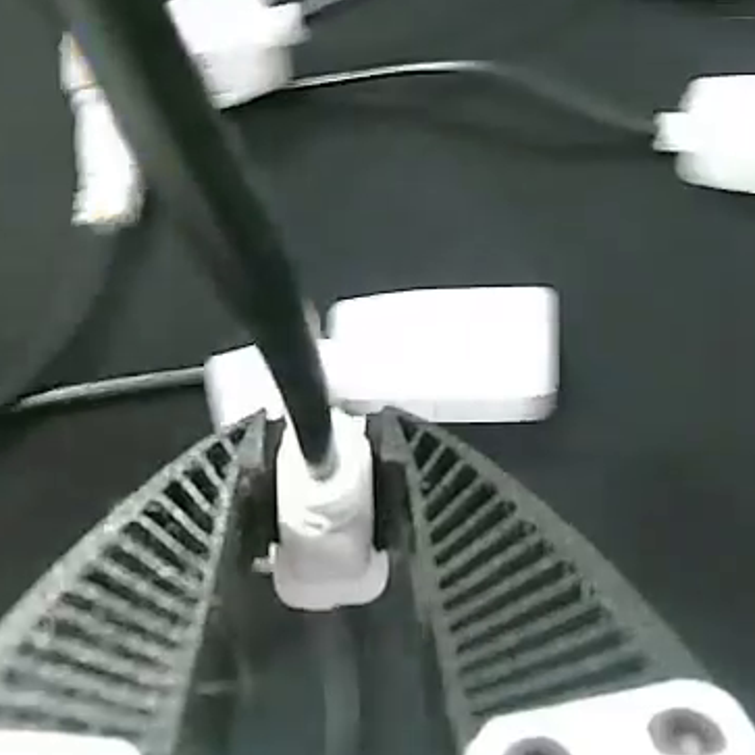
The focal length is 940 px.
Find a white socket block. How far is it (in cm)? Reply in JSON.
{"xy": [437, 356], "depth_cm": 22.5}
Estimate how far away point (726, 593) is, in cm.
22.0
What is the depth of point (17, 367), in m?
0.245
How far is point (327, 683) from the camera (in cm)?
21.1
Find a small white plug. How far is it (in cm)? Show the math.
Location: (321, 529)
Opposite edges: (278, 518), (373, 504)
Span in the image = √((373 - 278)² + (518 - 504)²) = 96 px
Real span ≈ 1.2 cm
Distance from the camera = focal length × real span / span in the image = 940 × 1.2 / 96 = 11.8 cm
